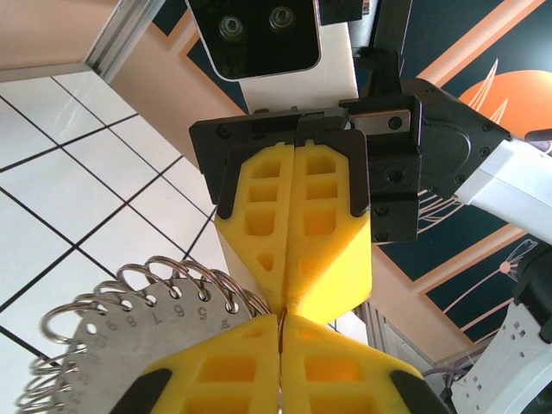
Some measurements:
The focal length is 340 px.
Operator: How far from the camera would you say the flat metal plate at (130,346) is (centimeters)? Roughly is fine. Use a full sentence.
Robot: Relative to the camera, the flat metal plate at (130,346) sits at a depth of 12 centimeters.
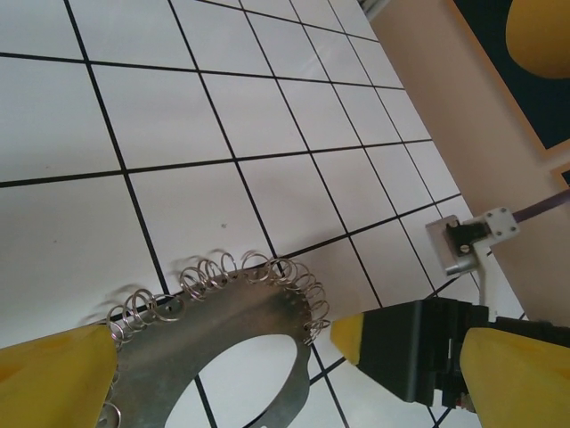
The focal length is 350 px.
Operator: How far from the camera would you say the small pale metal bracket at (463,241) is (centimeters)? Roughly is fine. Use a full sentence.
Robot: Relative to the camera, the small pale metal bracket at (463,241) sits at a depth of 24 centimeters.
